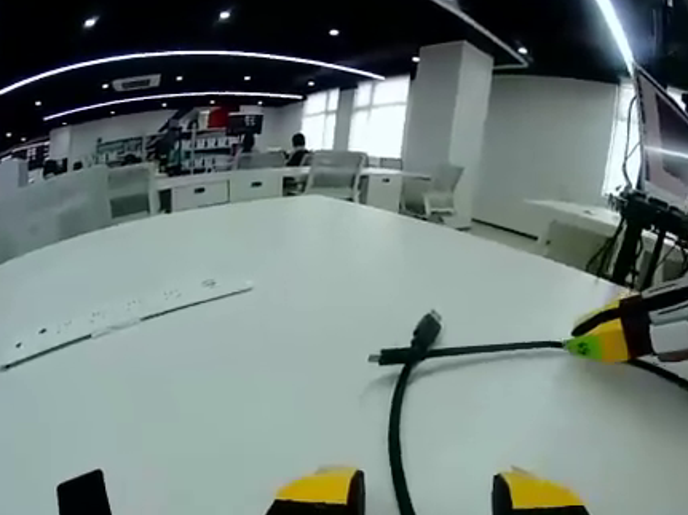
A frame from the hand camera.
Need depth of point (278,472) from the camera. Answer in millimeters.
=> about 127 mm
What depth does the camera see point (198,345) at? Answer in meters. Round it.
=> about 0.23 m
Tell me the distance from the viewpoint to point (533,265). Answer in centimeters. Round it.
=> about 44 cm
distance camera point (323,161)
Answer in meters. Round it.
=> about 2.37 m
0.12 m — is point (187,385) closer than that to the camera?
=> no
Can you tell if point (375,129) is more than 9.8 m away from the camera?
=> no
